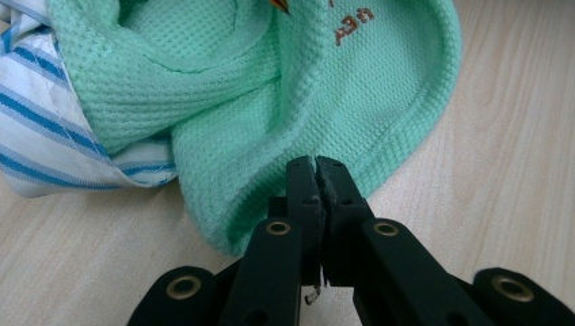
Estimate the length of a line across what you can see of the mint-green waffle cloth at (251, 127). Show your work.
True size ~ 12.7 cm
Edge pixels: (92, 127), (431, 127)
Size in pixels = 431 - 92 = 339 px
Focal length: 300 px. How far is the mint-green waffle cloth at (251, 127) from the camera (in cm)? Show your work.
Depth = focal length * true size / size in pixels = 300 * 12.7 / 339 = 11.2 cm
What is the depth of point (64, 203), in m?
0.10
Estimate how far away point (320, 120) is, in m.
0.12
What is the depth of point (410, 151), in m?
0.12
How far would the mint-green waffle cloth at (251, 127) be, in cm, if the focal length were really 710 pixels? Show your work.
Depth = focal length * true size / size in pixels = 710 * 12.7 / 339 = 26.6 cm
